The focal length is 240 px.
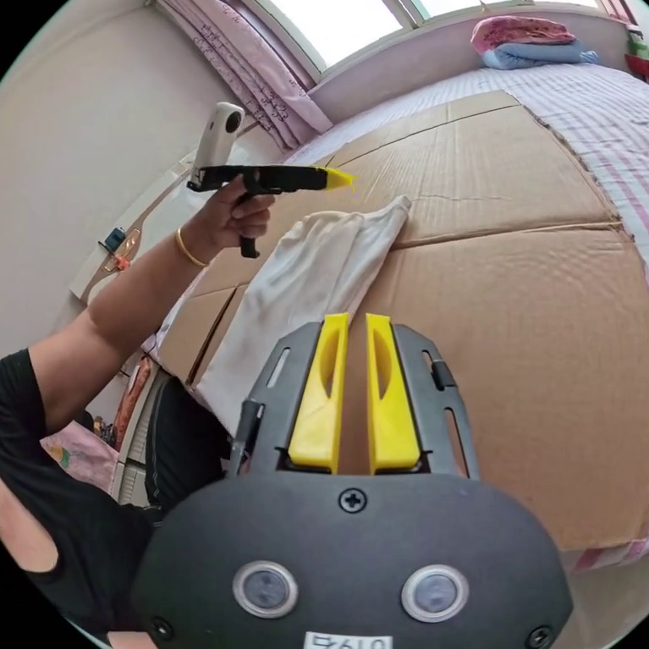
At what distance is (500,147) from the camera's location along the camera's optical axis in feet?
1.49

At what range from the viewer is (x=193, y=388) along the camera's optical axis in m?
0.88

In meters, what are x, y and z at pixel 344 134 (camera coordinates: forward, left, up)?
(2.112, -0.166, 2.085)

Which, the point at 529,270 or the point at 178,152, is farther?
the point at 178,152

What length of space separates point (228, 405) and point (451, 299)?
0.56 meters

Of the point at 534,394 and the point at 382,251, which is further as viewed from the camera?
the point at 382,251

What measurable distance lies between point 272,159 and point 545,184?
4.22 meters

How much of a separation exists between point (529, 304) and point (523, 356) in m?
0.08

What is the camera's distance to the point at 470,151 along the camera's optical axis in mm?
533

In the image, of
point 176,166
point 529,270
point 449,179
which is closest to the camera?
point 529,270

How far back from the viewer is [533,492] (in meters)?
0.16

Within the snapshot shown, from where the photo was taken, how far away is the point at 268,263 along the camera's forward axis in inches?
33.89

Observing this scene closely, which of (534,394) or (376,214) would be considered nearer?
(534,394)

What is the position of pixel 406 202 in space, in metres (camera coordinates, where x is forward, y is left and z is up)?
(0.498, -0.190, 0.290)

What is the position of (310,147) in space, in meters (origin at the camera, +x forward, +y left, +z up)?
(2.763, 0.263, 2.428)

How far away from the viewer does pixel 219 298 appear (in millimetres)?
1155

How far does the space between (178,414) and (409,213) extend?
54.84 inches

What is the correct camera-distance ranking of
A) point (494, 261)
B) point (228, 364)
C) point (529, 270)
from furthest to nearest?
point (228, 364)
point (494, 261)
point (529, 270)

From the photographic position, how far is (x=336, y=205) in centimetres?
88.6

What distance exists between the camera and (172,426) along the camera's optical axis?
1.08 m

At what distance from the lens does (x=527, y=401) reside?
0.711ft

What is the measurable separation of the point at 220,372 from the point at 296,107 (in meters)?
4.10

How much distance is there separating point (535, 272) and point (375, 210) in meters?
0.51
